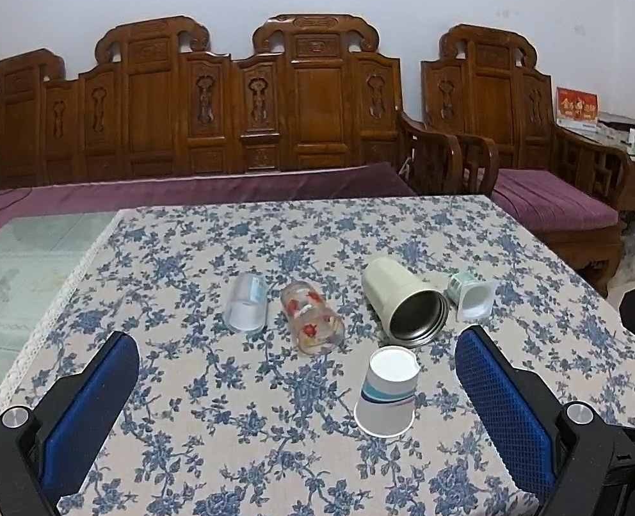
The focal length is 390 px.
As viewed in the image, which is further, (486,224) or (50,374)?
(486,224)

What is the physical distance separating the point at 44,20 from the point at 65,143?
0.633 m

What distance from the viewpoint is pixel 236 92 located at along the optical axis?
1480 millimetres

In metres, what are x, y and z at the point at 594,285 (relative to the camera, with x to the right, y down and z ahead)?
(1.130, 0.138, 1.317)

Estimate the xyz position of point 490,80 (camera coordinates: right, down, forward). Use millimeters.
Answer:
(803, -791, 1545)

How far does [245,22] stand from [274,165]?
24.80 inches

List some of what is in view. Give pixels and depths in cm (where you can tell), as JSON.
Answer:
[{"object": "carved wooden sofa", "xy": [197, 120], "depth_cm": 149.3}, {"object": "clear plastic cup", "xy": [246, 302]}, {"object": "flowered tablecloth", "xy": [235, 478], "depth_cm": 35.1}, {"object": "paper cup", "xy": [387, 392], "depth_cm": 37.3}, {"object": "small white cup", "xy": [470, 296], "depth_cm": 56.3}, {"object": "cream steel tumbler", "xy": [405, 302]}]

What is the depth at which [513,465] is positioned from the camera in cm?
7.6

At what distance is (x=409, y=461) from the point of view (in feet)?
1.216

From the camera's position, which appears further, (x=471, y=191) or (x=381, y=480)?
(x=471, y=191)

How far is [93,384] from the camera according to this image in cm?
8.2

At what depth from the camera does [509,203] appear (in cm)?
118.6

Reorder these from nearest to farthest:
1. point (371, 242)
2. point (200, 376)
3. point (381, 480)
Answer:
1. point (381, 480)
2. point (200, 376)
3. point (371, 242)

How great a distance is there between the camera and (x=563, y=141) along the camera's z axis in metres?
1.536

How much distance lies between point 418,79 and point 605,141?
3.002ft

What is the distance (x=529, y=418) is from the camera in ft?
0.243

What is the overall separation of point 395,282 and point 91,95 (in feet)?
5.171

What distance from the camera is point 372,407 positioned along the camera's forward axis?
388 millimetres
